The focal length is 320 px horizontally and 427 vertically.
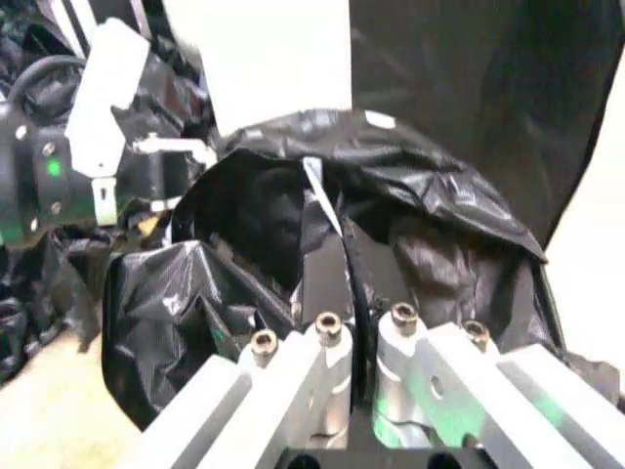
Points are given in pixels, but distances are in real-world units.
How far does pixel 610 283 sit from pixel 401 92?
1.025ft

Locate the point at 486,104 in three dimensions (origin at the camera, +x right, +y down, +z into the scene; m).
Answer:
(0.221, -0.122, 0.388)

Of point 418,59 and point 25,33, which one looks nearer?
point 418,59

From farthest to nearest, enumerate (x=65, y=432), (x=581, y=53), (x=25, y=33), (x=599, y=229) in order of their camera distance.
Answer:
(x=25, y=33) → (x=65, y=432) → (x=599, y=229) → (x=581, y=53)

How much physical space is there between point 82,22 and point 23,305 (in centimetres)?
65.9

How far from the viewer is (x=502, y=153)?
387 millimetres

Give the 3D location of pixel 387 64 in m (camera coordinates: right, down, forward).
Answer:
(0.103, -0.165, 0.407)

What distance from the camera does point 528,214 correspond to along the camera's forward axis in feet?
1.17

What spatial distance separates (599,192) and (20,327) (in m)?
0.95

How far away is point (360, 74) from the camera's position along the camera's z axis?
416 millimetres

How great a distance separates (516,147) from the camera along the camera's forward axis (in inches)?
14.27

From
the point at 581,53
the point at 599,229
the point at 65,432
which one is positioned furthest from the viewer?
the point at 65,432

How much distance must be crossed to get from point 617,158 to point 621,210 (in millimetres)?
46

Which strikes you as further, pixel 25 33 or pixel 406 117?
pixel 25 33

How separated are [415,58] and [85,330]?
639mm

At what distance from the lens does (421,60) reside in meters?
0.40

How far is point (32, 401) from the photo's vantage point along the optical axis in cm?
57.8

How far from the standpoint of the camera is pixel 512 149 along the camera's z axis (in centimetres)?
37.0

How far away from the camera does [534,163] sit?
33.9 centimetres

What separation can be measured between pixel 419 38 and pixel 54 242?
65.8 centimetres

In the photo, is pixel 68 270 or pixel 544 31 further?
pixel 68 270

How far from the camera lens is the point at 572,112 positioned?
11.27 inches

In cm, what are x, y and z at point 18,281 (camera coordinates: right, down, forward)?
(-56.6, 6.7, 61.8)
